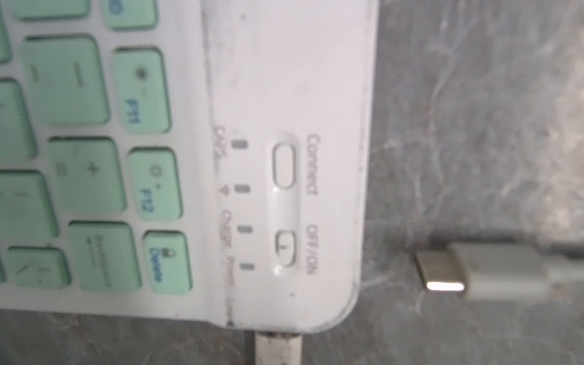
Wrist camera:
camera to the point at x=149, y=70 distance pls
62 mm
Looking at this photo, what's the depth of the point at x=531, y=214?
72 mm
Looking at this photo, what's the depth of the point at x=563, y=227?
72 mm
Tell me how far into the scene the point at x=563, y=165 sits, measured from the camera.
68 mm
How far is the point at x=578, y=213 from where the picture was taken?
71 mm
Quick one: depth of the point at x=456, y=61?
64 mm
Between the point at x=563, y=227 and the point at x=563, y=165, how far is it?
12 mm
